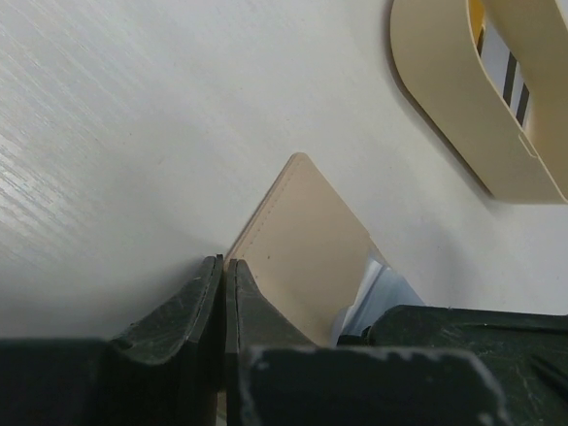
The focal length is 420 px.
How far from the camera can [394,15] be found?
0.220 metres

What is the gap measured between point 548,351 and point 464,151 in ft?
0.576

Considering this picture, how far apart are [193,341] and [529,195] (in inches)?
10.56

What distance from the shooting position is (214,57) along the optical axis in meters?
0.153

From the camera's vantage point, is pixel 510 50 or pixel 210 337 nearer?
pixel 210 337

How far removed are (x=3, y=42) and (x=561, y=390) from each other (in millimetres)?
164

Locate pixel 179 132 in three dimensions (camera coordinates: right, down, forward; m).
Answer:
(-0.036, -0.028, 0.143)

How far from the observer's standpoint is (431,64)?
21.0 cm

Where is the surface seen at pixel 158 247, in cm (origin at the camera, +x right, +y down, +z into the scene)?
(-4.2, 1.2, 13.7)

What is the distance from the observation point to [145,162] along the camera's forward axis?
134 millimetres

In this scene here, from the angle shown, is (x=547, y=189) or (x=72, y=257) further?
(x=547, y=189)

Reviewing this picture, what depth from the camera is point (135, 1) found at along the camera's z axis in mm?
133

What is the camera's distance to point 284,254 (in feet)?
0.566

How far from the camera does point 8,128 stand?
0.353 ft

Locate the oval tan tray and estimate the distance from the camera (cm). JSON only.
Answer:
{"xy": [446, 109], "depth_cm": 23.0}

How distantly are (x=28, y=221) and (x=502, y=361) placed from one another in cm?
12.7

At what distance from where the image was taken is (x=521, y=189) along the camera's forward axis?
277 mm

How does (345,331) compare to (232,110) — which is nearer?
(232,110)
